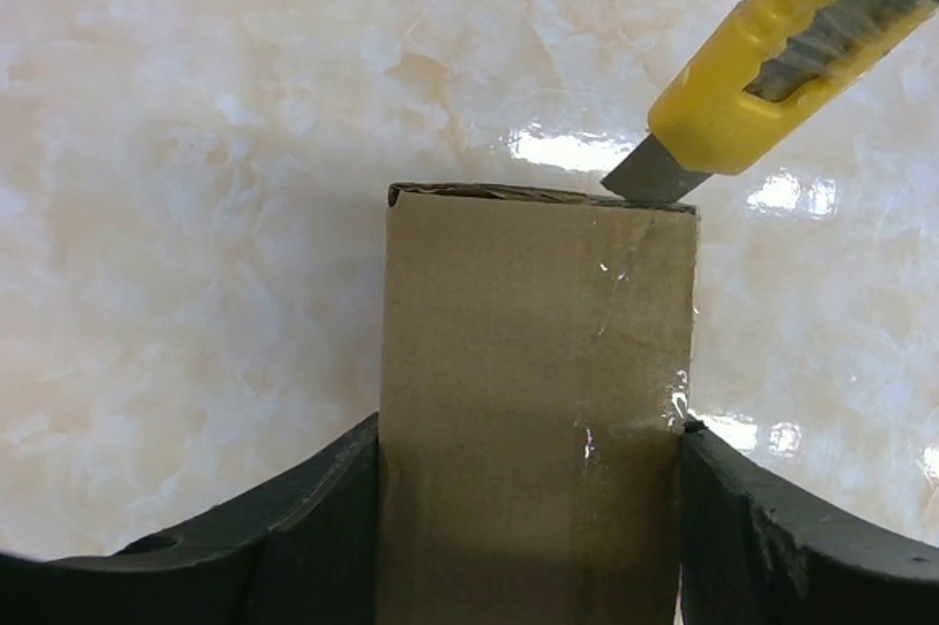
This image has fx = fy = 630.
From the camera, how far is the box at (534, 475)? (Unit: metres) Number only.
0.121

To get my fingers lined up with the box at (534, 475), which way and how far do I move sideways? (Unit: metres) Number only. Positive means left.
-0.001

